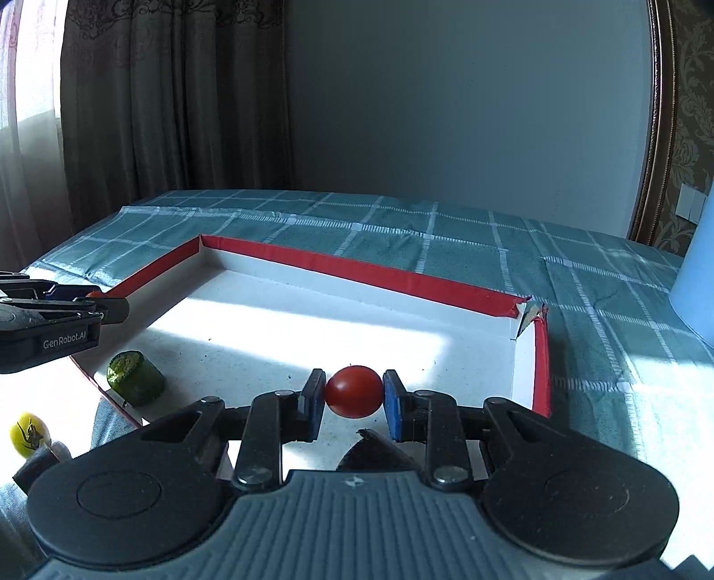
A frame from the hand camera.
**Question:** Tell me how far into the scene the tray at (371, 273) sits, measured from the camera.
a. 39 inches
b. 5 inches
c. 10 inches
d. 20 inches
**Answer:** c.

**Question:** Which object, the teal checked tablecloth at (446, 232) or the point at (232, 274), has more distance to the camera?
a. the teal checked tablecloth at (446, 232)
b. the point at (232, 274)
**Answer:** a.

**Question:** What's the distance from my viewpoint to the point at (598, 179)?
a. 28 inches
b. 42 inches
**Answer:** a.

